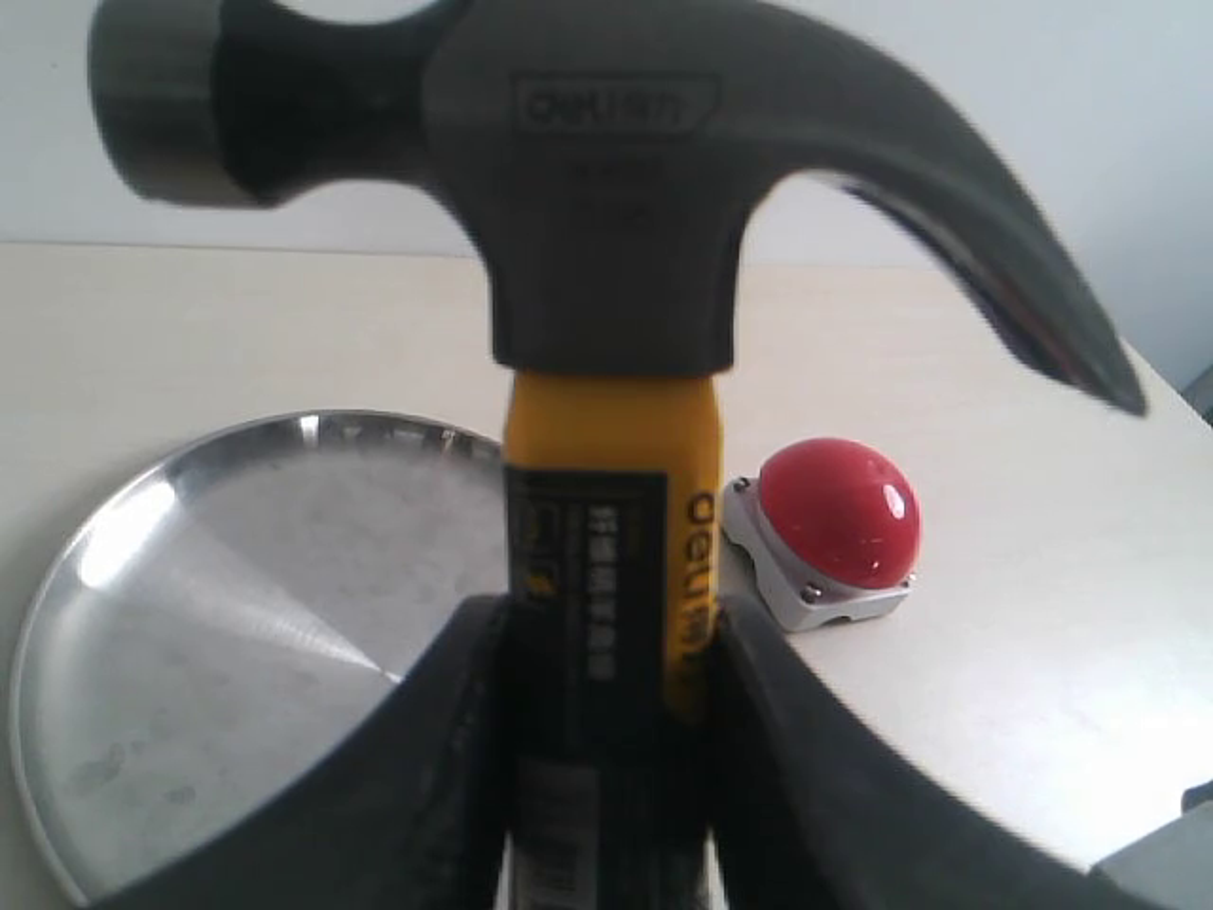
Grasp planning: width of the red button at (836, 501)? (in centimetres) ~8.9cm
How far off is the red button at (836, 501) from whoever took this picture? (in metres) ~0.475m
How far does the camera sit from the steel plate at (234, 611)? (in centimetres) ~38.1cm
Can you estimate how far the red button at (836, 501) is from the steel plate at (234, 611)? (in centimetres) ~28.7cm
